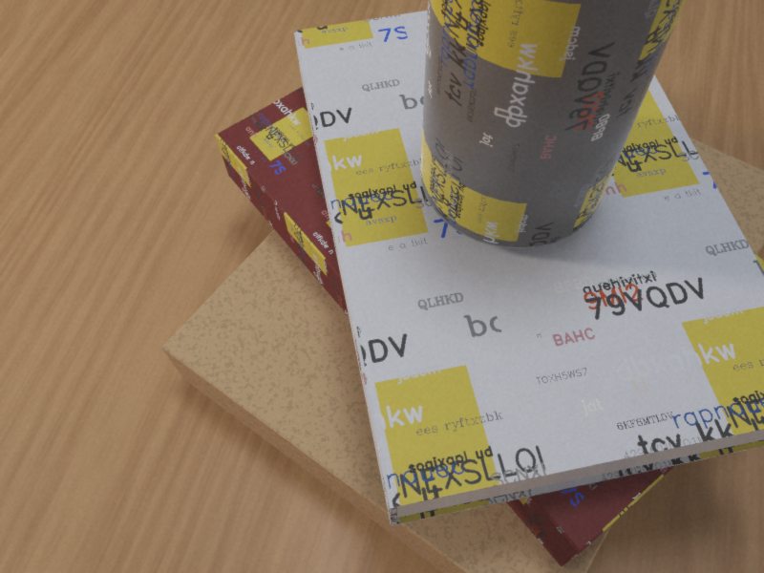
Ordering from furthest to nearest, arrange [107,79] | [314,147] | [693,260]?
[107,79] → [314,147] → [693,260]

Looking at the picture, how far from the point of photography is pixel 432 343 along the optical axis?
223mm

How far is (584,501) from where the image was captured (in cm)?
22.4

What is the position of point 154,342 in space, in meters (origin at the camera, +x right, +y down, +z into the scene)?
(-0.108, 0.026, 0.328)

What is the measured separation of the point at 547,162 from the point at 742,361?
91mm

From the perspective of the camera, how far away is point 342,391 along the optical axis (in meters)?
0.276

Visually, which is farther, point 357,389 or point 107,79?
point 107,79

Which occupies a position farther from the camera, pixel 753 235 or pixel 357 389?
pixel 753 235

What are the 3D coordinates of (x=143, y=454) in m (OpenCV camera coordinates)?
(-0.104, 0.073, 0.302)

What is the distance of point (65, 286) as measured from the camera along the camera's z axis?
0.344 m

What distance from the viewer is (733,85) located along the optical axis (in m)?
0.403

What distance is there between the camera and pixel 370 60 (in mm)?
288

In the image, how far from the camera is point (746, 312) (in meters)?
0.227

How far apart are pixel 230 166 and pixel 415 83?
0.094m

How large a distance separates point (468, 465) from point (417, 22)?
0.630 feet

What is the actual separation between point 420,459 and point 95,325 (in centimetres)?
20.0

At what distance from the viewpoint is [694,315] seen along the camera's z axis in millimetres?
226

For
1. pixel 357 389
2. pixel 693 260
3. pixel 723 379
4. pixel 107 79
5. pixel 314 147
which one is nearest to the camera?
pixel 723 379

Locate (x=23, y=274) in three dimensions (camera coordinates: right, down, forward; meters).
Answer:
(-0.180, -0.006, 0.348)

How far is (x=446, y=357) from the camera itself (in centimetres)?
22.1

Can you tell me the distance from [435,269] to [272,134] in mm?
112

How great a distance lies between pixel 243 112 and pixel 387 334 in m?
0.225
